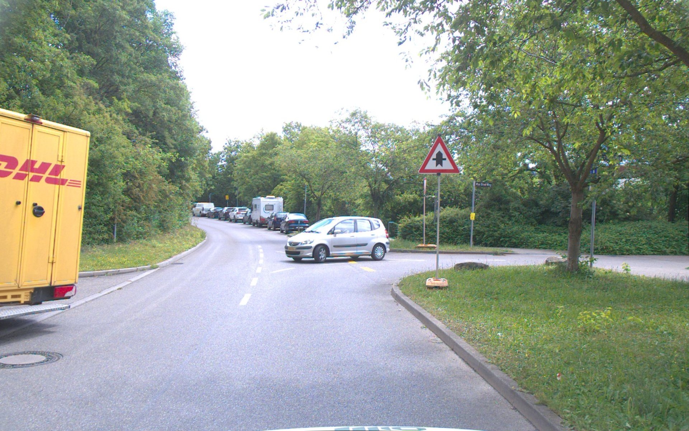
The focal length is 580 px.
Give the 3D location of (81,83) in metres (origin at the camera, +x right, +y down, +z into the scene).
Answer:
(-8.97, -4.07, 19.36)

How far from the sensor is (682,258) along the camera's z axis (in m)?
22.3

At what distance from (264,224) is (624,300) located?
47522 mm

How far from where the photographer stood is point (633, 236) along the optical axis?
2487 centimetres

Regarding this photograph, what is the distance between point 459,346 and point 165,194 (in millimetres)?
21067

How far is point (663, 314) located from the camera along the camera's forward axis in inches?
351

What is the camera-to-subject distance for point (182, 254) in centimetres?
2060

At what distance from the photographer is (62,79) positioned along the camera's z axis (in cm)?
1846

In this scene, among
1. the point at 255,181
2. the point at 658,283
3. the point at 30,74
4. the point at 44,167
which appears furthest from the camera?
the point at 255,181

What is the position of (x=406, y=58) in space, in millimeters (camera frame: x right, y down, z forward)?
(731, -1893, 7517)

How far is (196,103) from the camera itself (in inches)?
1226

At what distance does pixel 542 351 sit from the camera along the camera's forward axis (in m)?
5.99

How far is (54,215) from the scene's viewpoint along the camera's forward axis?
7.46m

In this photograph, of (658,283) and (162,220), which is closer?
(658,283)

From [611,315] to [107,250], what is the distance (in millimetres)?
15309

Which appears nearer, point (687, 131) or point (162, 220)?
point (687, 131)

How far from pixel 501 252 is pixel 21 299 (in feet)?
65.6

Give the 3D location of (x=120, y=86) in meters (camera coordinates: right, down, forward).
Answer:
(-9.79, -5.12, 24.69)

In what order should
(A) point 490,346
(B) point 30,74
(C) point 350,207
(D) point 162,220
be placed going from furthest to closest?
(C) point 350,207, (D) point 162,220, (B) point 30,74, (A) point 490,346

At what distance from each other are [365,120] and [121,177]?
1219cm

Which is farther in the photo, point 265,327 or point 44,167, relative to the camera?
point 265,327

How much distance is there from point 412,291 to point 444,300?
3.88ft

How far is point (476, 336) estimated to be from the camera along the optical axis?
7039mm
